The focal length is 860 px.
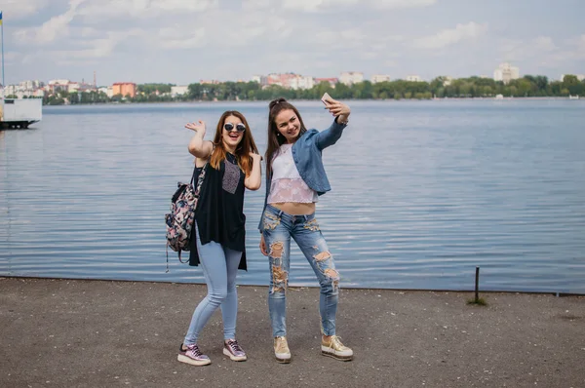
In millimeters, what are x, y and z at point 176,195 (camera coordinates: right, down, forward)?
(-797, 10, 5934)

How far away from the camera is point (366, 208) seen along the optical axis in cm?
1912

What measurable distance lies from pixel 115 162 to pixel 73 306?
29.0 m

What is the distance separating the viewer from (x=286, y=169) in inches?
233

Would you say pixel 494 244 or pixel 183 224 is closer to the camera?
pixel 183 224

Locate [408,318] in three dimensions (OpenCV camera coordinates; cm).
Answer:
(95, 102, 704)

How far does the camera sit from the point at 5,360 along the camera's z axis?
19.6ft

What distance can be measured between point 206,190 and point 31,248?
871 cm

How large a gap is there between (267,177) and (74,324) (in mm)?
2171

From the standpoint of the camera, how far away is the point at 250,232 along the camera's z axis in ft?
49.7

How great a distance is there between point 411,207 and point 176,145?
3268 centimetres

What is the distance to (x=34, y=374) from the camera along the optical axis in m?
5.66

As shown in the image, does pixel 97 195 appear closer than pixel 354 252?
No

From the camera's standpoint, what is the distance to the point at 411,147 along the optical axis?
157ft

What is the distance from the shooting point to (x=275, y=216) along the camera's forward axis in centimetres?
590

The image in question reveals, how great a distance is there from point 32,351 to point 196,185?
1.72m

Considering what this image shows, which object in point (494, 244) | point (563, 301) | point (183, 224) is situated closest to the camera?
point (183, 224)

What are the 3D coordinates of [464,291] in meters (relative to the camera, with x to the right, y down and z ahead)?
(1.59, 0.90, 7.96)

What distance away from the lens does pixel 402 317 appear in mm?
7078

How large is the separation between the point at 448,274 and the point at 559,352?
212 inches

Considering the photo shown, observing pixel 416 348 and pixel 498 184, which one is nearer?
pixel 416 348

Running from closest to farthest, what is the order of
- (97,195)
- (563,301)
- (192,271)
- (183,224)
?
(183,224) < (563,301) < (192,271) < (97,195)

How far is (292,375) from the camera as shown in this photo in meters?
5.68
